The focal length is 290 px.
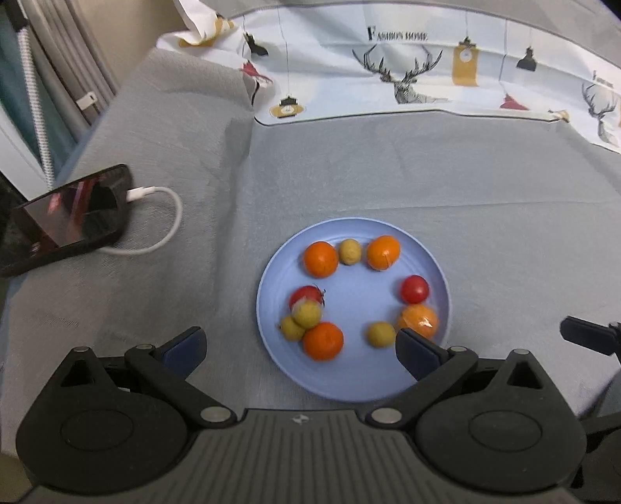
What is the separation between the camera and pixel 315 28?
420 mm

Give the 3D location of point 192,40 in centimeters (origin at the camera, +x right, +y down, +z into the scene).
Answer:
(-16.3, -30.2, 30.6)

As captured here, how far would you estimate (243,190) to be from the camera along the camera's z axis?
1.236 ft

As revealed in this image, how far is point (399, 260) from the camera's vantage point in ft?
1.019

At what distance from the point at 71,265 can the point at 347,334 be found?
0.256 m

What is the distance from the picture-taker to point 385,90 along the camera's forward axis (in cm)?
49.4

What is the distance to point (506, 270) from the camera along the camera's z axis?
0.992ft

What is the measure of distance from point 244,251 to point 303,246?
0.225 feet

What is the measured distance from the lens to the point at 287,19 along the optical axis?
1.320ft

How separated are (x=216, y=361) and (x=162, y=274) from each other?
3.72 inches

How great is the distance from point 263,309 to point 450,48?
0.592 meters

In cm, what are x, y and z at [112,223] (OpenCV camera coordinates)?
(-14.3, -2.2, 17.5)

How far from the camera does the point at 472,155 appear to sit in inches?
15.65

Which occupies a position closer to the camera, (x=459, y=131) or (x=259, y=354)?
(x=259, y=354)

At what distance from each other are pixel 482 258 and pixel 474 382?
28.4 centimetres

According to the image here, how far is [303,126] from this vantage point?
455 mm

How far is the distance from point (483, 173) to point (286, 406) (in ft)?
1.364

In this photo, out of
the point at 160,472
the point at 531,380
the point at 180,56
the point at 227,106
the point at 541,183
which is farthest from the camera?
the point at 541,183

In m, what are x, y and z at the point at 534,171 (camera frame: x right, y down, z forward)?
(0.383, -0.140, 0.374)

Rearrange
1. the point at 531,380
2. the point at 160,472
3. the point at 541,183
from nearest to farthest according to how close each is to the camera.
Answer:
the point at 160,472 → the point at 531,380 → the point at 541,183

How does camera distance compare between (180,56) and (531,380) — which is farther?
(180,56)

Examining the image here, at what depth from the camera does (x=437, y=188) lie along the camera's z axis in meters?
0.371

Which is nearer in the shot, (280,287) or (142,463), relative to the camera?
(142,463)
